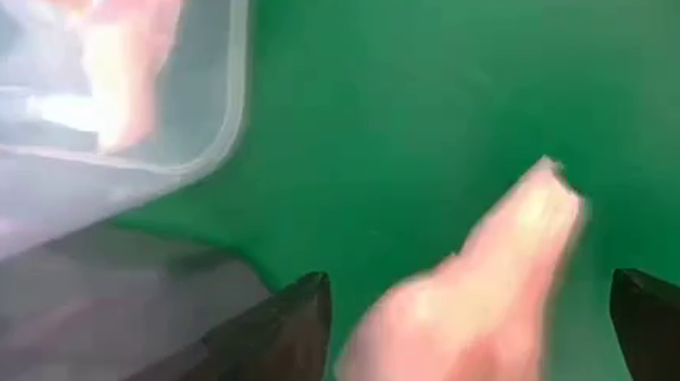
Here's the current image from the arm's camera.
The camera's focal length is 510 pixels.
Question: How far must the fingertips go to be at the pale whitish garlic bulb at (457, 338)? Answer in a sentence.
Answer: The Euclidean distance from the gripper fingertips to the pale whitish garlic bulb at (457, 338) is 0.6 inches.

